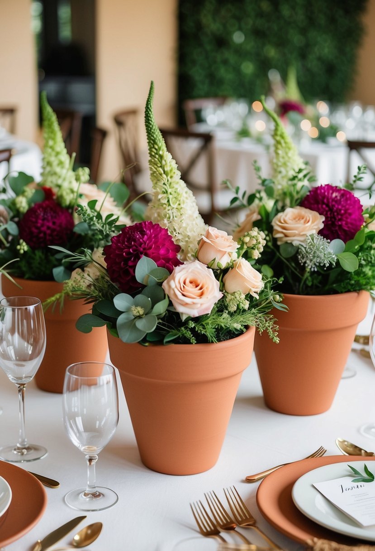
teleop here, will the wine glass seen at (90, 425) fit between the pads at 3 centimeters open? True or false?
=> false
teleop here, will the terracotta pot seen at (181, 398) fit between the pads at 10 centimeters open? True or false?
=> false
Looking at this picture, how long is the green flower spike seen at (171, 192)? Reply in plain English.
=> Roughly 23.1 centimeters.
How big is the wine glass seen at (90, 425) along its longest side? Reply in plain English.
=> 17.0 centimeters.
